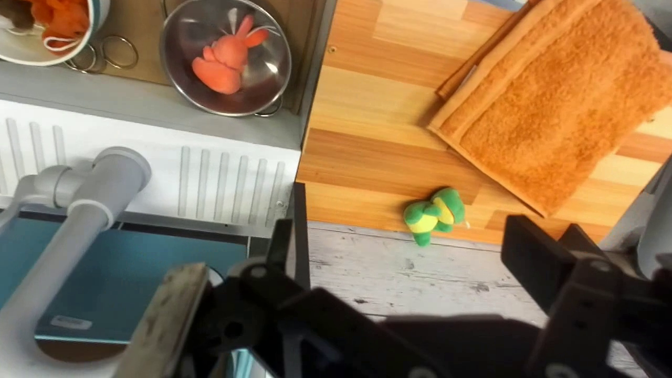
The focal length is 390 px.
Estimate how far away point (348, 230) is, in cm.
42.1
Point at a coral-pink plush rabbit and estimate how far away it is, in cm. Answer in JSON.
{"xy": [225, 58], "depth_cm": 38.2}
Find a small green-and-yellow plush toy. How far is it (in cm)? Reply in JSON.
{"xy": [433, 214], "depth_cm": 40.0}
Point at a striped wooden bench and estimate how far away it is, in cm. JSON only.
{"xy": [378, 94], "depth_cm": 35.2}
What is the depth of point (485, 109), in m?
0.352
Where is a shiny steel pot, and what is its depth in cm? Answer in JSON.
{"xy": [265, 87], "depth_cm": 39.7}
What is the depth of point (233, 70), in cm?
39.0
